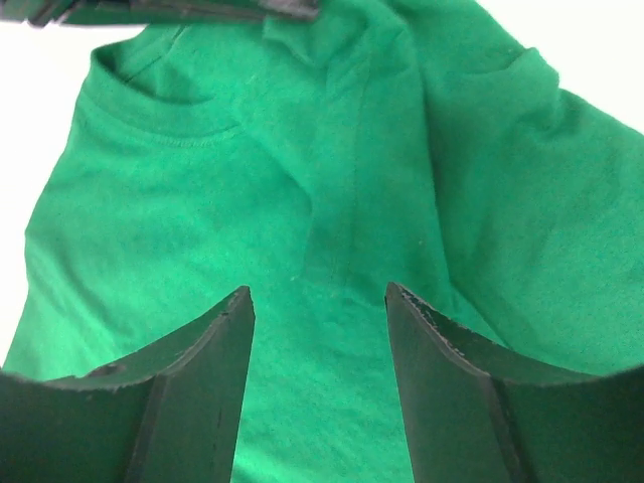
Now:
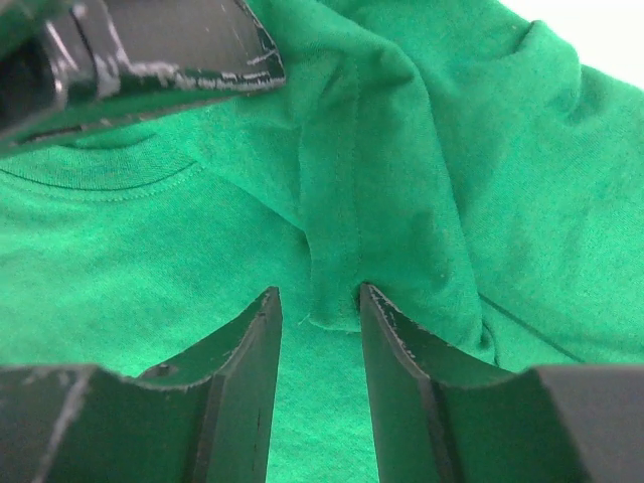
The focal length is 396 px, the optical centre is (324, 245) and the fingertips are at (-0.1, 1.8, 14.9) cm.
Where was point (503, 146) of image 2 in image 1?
[482, 152]
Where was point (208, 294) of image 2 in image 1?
[224, 231]
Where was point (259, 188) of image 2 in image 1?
[279, 153]
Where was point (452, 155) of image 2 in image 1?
[437, 152]
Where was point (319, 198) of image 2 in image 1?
[325, 170]
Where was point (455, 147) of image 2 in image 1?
[441, 145]
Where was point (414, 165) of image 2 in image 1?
[405, 154]
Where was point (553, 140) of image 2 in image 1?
[527, 153]
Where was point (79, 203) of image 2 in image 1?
[147, 142]
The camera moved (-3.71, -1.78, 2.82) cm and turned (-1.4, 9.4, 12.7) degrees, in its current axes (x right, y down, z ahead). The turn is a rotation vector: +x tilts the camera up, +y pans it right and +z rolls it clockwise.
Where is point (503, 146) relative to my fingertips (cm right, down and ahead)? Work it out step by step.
Match in image 1: (482, 152)
Lens distortion: small
Without the rotation = (482, 152) rotated by (1.4, -9.4, -12.7) degrees = (388, 122)
Disparity in x = 388 − 503 = -115 px
Pixels from centre = 388 − 324 = 64 px
Depth = (focal length × move right − pixels from centre × move ahead) / disparity = (396 × (-3.71) − 64 × 2.82) / (-115) = (-1469.16 − 180.48) / (-115) = -1649.64 / (-115) = 14.3 cm
Right of the camera = (x − centre x) × depth / focal length = (503 − 324) × 14.3 / 396 = 6.5 cm
Down from the camera = (y − centre y) × depth / focal length = (146 − 245) × 14.3 / 396 = -3.6 cm
From the fingertips = (right, down, depth) − fingertips = (6.5, -3.6, 14.3) − (-0.1, 1.8, 14.9) = (6.6, -5.4, -0.6) cm
Would the fingertips close on that exact spot? no
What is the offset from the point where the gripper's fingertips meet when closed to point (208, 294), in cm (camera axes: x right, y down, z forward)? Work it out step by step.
Match in image 1: (224, 231)
Lens distortion: small
Without the rotation = (224, 231) rotated by (1.4, -9.4, -12.7) degrees = (150, 251)
Disparity in x = 150 − 208 = -58 px
Pixels from centre = 150 − 324 = -174 px
Depth = (focal length × move right − pixels from centre × move ahead) / disparity = (396 × (-3.71) − (-174) × 2.82) / (-58) = (-1469.16 − (-490.68)) / (-58) = -978.48 / (-58) = 16.9 cm
Right of the camera = (x − centre x) × depth / focal length = (208 − 324) × 16.9 / 396 = -5.0 cm
Down from the camera = (y − centre y) × depth / focal length = (294 − 245) × 16.9 / 396 = 2.1 cm
From the fingertips = (right, down, depth) − fingertips = (-5.0, 2.1, 16.9) − (-0.1, 1.8, 14.9) = (-4.9, 0.3, 2.0) cm
Would the fingertips close on that exact spot? maybe
